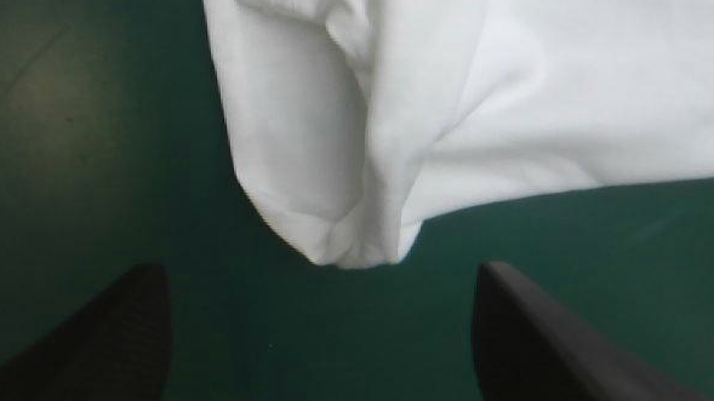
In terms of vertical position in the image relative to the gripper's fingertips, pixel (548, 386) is further down.
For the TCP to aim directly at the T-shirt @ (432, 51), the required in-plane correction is 1.1 in right and 1.6 in up.
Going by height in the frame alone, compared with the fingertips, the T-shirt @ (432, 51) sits higher.
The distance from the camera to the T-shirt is 6.3 in.
